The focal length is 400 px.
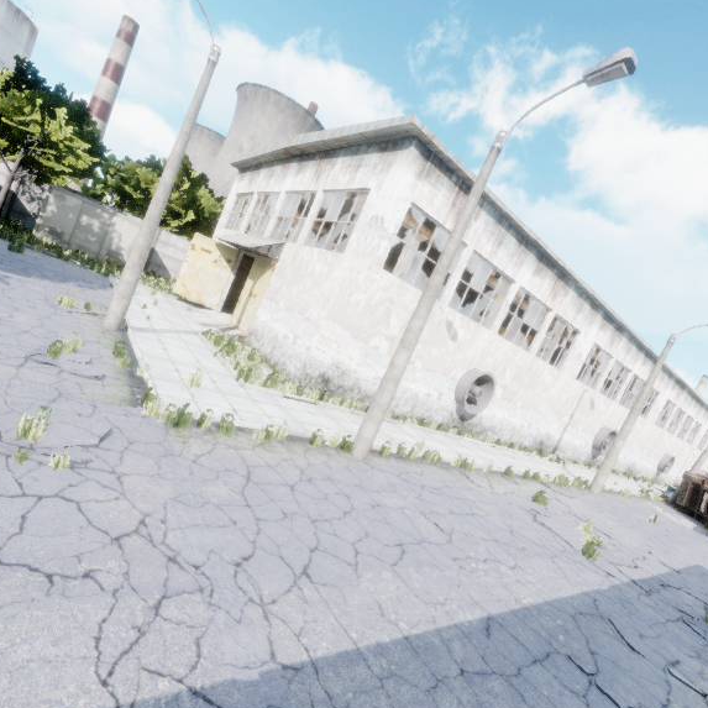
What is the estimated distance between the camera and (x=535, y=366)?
894 inches

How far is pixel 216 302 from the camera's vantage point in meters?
23.5

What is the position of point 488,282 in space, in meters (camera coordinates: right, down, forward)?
(7.59, -4.09, 22.67)

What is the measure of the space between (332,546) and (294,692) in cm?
248

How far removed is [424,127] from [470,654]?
13.9 meters

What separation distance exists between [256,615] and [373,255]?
11.9 meters

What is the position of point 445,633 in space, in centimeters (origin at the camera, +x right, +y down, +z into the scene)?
(120, 369, 534)

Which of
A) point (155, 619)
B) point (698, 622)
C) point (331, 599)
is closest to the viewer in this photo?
point (155, 619)

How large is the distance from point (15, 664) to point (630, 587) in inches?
482

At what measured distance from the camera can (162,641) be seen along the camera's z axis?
3.50m

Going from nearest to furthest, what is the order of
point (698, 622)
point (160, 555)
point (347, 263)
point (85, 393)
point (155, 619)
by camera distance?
1. point (155, 619)
2. point (160, 555)
3. point (85, 393)
4. point (698, 622)
5. point (347, 263)

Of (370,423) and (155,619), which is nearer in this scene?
(155,619)

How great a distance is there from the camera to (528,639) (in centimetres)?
605

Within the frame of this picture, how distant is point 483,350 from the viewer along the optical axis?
19556mm

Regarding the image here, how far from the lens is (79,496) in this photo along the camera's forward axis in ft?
15.5

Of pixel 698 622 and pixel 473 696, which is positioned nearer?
pixel 473 696

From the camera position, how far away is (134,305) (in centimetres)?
1682

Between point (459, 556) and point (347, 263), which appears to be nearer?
point (459, 556)

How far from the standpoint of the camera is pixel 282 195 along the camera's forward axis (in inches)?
817

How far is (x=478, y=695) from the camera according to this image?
4585 millimetres

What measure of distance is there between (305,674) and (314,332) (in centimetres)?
1178

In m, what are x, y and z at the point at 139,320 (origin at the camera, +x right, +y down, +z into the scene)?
(-8.16, -1.28, 14.63)

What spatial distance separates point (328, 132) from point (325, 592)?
17681mm
